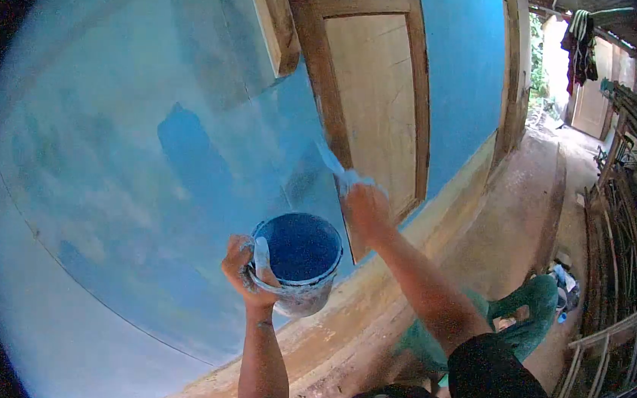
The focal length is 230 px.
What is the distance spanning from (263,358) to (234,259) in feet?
0.564

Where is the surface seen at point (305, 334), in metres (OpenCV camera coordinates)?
(-0.064, 0.575, 0.867)

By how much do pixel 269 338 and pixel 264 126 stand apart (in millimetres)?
380

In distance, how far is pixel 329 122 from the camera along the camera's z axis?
0.518 metres

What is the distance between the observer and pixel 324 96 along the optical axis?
483mm

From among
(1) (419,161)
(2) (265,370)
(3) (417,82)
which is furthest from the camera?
(1) (419,161)

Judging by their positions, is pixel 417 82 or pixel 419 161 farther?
pixel 419 161

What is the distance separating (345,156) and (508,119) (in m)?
2.322

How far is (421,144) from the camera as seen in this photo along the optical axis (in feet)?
2.630

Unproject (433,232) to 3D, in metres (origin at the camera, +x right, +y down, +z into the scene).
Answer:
(0.685, 0.203, 1.261)

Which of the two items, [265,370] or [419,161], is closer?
[265,370]

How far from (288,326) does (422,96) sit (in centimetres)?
94.5

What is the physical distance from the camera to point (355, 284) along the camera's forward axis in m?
0.916

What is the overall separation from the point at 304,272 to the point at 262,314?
138 mm

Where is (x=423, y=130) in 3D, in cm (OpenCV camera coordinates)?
(38.4, -25.7, 77.1)

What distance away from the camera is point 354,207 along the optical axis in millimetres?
408

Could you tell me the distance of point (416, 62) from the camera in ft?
1.959

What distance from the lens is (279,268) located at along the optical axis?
42.5 cm

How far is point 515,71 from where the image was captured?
1.410m

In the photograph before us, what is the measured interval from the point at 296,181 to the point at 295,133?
108mm

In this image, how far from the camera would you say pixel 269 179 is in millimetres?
481

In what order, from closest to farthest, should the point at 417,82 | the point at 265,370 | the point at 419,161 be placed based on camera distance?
the point at 265,370 → the point at 417,82 → the point at 419,161
